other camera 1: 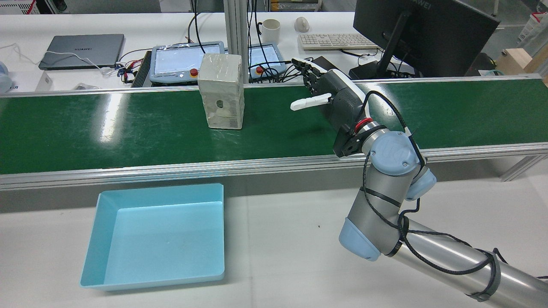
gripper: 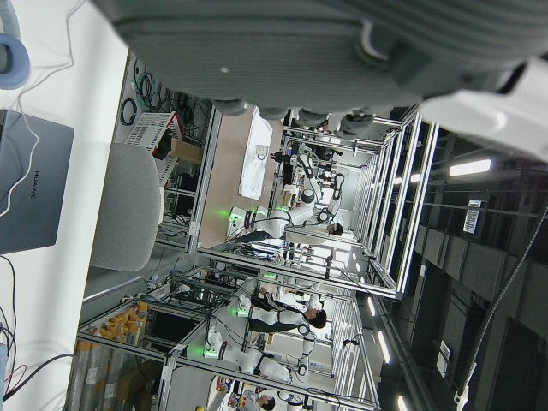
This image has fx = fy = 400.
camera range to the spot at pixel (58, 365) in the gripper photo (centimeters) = 103.8
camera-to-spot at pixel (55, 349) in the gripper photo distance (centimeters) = 102.3
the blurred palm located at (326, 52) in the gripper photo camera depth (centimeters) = 9.5
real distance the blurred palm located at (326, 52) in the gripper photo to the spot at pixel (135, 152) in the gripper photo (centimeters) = 114.9
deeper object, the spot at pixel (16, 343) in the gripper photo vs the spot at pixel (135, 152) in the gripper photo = spot at pixel (135, 152) in the gripper photo
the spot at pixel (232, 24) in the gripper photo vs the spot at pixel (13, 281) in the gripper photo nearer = spot at pixel (232, 24) in the gripper photo
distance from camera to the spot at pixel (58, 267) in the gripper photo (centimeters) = 99.5
